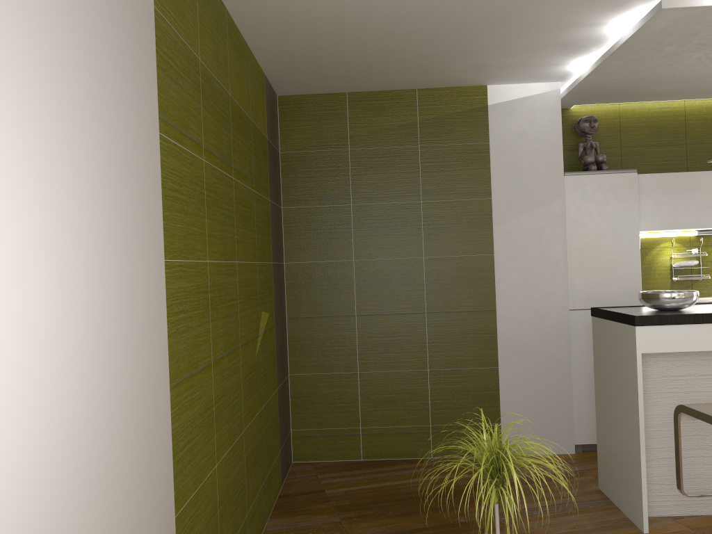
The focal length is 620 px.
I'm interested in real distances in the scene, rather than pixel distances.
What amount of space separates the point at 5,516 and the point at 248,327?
2148mm

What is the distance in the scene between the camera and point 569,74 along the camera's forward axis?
439 cm

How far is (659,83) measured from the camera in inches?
173

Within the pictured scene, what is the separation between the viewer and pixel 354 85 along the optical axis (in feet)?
14.5

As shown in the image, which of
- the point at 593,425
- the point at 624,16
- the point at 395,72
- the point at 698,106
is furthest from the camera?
the point at 698,106

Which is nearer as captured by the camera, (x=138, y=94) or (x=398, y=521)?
(x=138, y=94)

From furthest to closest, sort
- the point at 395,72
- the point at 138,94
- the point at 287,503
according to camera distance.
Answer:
the point at 395,72, the point at 287,503, the point at 138,94

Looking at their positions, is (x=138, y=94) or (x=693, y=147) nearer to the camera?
(x=138, y=94)

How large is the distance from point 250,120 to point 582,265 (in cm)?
263

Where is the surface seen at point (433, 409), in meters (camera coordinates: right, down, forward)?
(0.58, 1.06, 4.59)

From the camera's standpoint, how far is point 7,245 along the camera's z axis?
116 cm

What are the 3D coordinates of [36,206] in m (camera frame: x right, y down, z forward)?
(-0.65, -0.12, 1.26)

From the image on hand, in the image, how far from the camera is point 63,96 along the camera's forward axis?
1388 mm

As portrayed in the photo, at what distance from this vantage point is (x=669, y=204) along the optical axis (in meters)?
4.66

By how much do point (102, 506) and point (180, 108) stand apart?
1.38 meters

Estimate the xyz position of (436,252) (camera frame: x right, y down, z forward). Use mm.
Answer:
(597, -111, 4585)

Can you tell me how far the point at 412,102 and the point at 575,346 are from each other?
2.17 metres

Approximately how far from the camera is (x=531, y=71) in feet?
14.0

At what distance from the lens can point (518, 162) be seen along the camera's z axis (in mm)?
4566

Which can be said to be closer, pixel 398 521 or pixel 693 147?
pixel 398 521

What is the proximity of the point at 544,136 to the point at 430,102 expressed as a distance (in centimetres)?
88

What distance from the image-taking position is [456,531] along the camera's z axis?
333 centimetres

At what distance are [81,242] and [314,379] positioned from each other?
3.32 metres
